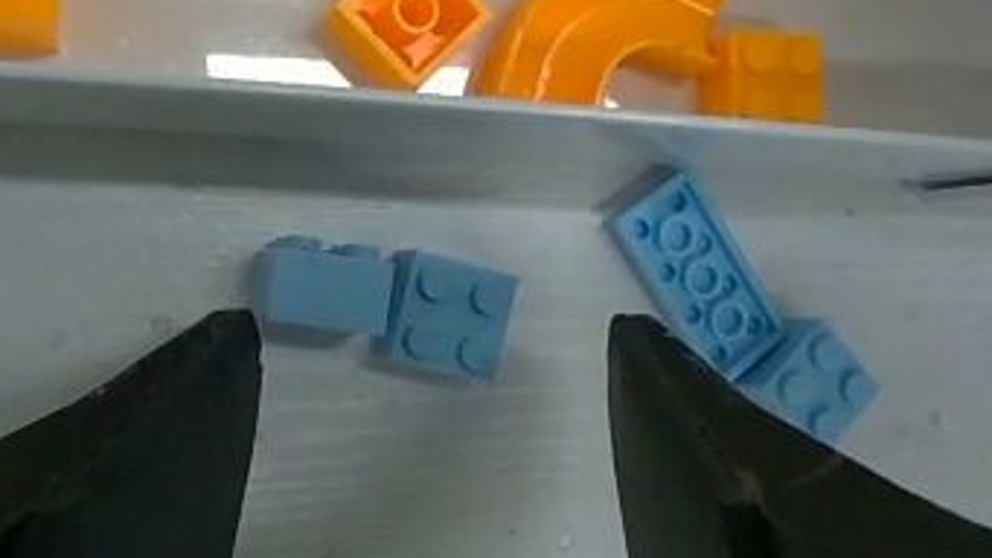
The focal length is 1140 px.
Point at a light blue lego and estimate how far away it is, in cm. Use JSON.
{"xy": [682, 254], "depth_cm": 17.6}
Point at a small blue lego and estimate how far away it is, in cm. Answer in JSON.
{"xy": [813, 385], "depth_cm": 17.7}
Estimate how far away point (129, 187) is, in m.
0.155
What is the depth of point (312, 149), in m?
0.163
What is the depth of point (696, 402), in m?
0.110
